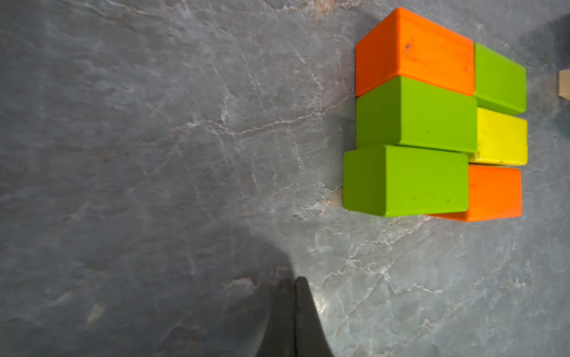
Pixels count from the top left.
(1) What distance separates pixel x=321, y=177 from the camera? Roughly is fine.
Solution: Looking through the camera, pixel x=321, y=177 is about 11cm away.
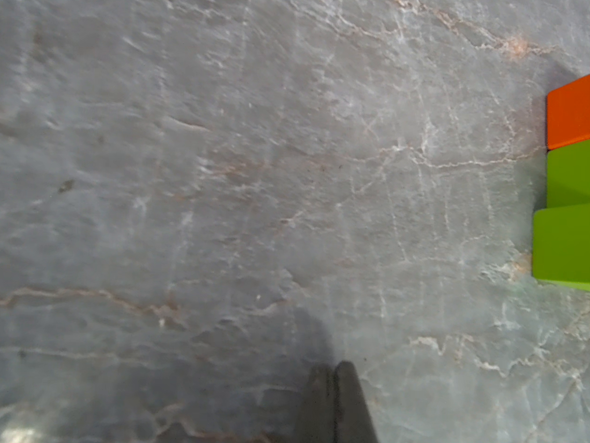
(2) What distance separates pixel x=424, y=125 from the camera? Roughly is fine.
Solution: Looking through the camera, pixel x=424, y=125 is about 12cm away.
